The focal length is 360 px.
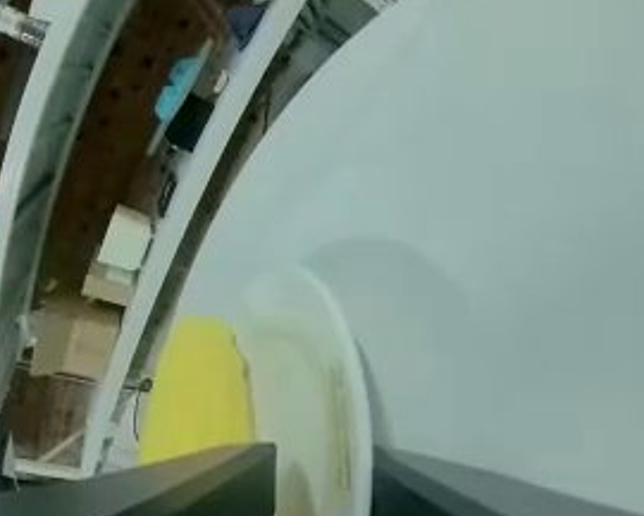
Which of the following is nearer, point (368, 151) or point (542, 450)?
point (542, 450)

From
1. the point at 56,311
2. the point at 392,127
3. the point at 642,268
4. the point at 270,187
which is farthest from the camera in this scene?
the point at 56,311

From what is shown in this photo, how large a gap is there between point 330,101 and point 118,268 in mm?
982

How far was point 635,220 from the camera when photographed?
0.069 metres

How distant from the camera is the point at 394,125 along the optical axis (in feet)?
0.492

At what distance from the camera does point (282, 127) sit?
0.255m

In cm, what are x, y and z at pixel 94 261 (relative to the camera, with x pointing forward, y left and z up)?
(98.2, 68.8, -0.7)

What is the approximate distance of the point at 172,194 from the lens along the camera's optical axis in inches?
36.16

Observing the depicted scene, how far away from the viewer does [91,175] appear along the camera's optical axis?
4.099 feet

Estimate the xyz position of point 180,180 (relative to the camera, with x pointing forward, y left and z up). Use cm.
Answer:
(90.5, 37.4, 20.7)

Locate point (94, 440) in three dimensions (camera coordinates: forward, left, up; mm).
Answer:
(1117, 850, -676)

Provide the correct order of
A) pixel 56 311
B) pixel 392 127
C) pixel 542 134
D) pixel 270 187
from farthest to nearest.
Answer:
pixel 56 311, pixel 270 187, pixel 392 127, pixel 542 134

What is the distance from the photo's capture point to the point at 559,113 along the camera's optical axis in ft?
0.300

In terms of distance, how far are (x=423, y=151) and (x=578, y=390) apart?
9.7 cm

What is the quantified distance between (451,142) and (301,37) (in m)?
1.362

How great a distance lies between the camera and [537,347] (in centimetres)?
8.1

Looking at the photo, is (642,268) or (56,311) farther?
(56,311)

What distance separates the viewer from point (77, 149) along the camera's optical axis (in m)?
1.184

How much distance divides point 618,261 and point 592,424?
0.123 feet

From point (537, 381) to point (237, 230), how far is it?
22.6cm

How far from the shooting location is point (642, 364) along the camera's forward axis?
6.0 cm

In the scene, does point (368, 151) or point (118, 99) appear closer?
point (368, 151)

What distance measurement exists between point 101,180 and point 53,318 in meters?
0.638
